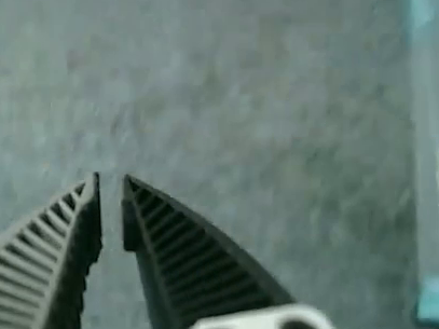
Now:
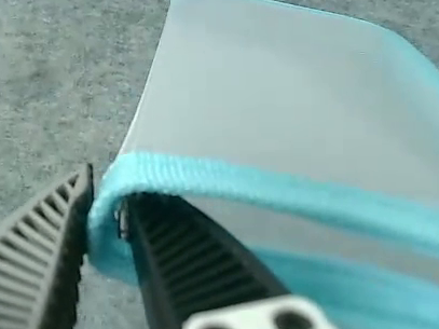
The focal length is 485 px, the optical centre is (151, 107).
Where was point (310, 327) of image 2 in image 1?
on the gripper
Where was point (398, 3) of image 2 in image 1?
out of view
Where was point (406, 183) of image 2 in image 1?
out of view
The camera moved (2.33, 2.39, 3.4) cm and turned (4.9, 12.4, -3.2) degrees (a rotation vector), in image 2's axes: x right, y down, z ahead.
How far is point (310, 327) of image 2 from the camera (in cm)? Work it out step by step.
In image 1: it moves with the camera, so can't triangulate
Estimated depth ≈ 7.5 cm
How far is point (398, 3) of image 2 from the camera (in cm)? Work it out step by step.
In image 1: out of view, so can't triangulate
Estimated depth ≈ 28.4 cm
